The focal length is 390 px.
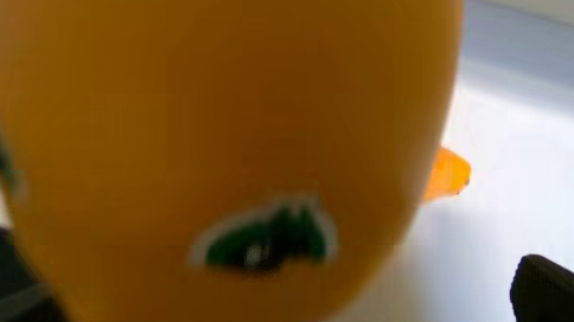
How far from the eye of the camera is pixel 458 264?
15.1 cm

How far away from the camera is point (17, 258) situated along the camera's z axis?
161 millimetres

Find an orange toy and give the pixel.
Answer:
(211, 120)

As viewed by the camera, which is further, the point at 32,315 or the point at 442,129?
the point at 442,129

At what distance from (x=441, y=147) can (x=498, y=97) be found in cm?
4.3

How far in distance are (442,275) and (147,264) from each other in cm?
10.9

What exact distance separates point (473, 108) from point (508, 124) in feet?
0.058

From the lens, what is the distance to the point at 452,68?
19.0 cm

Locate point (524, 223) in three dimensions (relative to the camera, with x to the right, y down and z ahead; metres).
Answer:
(0.101, 0.027, 0.157)

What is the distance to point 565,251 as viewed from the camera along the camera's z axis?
0.152m

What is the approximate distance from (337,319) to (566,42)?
7.40 inches

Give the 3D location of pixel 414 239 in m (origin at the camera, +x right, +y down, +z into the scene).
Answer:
(0.053, 0.032, 0.156)

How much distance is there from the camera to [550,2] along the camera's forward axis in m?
0.192

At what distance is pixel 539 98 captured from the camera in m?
0.182

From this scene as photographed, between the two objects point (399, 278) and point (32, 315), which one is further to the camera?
point (399, 278)

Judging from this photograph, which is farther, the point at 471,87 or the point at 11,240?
the point at 471,87

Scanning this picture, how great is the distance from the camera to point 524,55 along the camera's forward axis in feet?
0.634

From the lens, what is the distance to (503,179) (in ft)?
0.543
